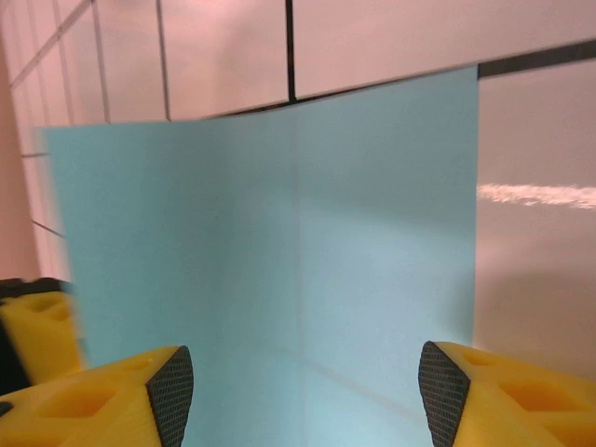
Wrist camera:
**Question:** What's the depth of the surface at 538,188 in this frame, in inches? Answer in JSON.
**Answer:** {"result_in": 3.2}

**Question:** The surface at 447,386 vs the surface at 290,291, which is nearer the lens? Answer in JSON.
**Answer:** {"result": "surface at 447,386"}

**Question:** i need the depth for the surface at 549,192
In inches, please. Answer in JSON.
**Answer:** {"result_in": 3.2}

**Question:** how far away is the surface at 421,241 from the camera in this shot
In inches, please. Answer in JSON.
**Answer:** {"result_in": 4.1}

